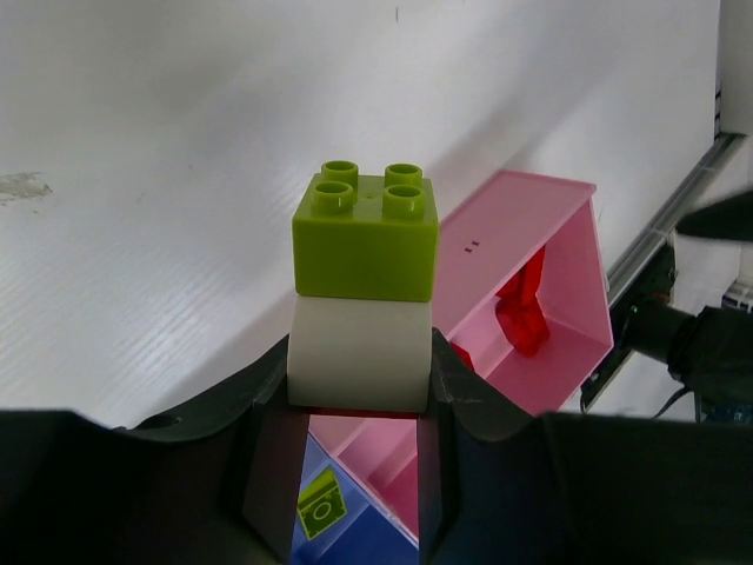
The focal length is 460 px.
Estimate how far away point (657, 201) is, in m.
0.51
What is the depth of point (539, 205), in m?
0.29
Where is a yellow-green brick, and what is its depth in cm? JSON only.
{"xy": [319, 510], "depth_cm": 30.9}
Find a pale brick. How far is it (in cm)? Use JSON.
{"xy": [359, 354], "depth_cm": 10.3}
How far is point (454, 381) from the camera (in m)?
0.10
